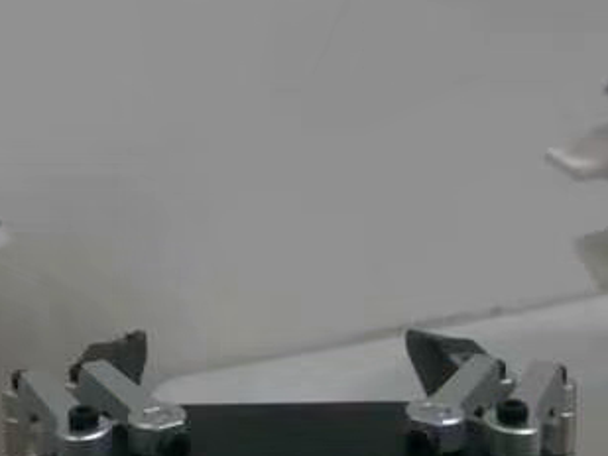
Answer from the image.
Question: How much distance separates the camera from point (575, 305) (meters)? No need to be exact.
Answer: Somewhere near 0.68 m.

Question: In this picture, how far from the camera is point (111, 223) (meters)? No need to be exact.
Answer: Depth: 0.71 m.

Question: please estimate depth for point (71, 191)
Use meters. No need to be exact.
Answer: Approximately 0.71 m.

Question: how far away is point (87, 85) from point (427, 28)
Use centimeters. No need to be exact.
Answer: That's roughly 36 cm.

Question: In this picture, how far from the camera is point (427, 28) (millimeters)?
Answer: It's roughly 640 mm from the lens.

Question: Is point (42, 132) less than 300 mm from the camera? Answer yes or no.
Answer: no

